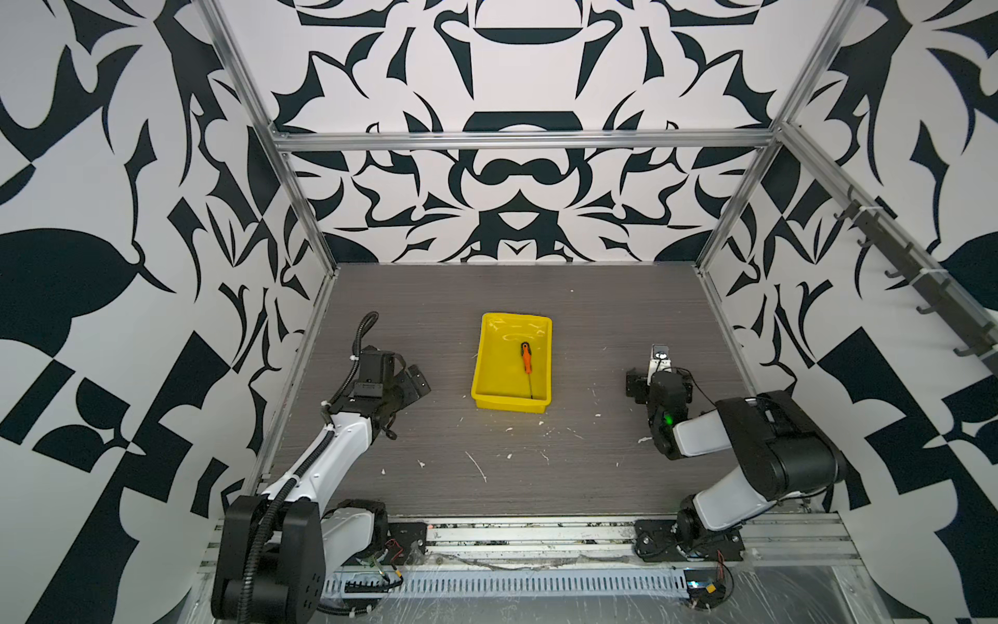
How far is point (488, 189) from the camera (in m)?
1.083
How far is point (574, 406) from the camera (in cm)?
93.3
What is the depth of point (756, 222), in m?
1.041
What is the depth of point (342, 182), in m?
1.059
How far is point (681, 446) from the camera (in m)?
0.683
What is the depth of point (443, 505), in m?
0.807
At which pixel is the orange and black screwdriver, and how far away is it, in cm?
(525, 349), 100.9 cm
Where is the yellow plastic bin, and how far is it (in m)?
(500, 382), 0.989 m
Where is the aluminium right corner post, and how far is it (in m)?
(758, 167), 0.996 m
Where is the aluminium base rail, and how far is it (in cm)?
(783, 540), 76.6 cm
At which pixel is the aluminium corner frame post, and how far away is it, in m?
(303, 209), 1.094 m
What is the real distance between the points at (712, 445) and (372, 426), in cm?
52.8
